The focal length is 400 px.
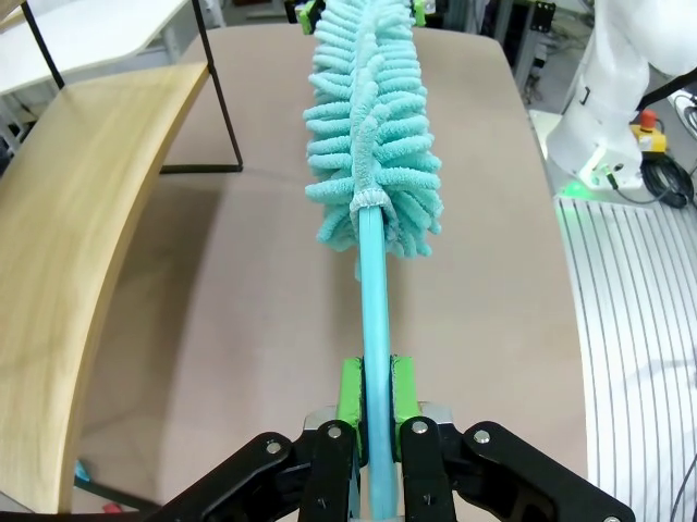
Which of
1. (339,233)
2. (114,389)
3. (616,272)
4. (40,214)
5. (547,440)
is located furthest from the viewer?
(616,272)

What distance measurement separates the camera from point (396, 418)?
111 millimetres

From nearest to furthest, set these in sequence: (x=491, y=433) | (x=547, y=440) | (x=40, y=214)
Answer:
(x=491, y=433) → (x=40, y=214) → (x=547, y=440)

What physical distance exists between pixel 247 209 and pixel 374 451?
1.208 feet

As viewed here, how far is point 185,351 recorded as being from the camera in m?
0.361

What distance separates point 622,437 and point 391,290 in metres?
0.407

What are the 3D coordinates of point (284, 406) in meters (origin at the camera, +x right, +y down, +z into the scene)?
(-0.060, 0.123, 0.338)

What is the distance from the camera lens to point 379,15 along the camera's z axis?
0.691 ft

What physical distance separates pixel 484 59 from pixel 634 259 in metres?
0.443

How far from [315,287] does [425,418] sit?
0.293 metres

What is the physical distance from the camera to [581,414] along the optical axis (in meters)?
0.326

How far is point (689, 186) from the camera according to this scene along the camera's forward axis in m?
0.637

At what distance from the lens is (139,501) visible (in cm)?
28.6

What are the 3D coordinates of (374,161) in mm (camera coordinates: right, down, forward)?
(9, -45, 162)

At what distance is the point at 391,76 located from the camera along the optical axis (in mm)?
180

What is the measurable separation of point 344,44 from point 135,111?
21.7cm

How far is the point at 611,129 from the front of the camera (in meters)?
0.544

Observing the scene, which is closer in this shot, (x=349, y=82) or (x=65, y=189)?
(x=349, y=82)

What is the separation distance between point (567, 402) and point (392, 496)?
0.970ft

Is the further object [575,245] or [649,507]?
[575,245]

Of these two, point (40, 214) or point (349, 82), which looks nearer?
point (349, 82)

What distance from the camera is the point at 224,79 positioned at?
576 millimetres

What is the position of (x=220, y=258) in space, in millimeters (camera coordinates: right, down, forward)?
(-142, -11, 413)
